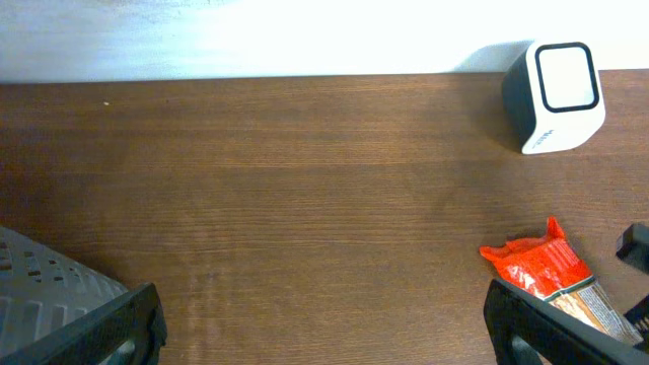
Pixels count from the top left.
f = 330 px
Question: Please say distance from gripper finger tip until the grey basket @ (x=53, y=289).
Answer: 22.1 cm

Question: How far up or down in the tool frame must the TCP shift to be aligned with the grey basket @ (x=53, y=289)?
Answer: 8.7 cm down

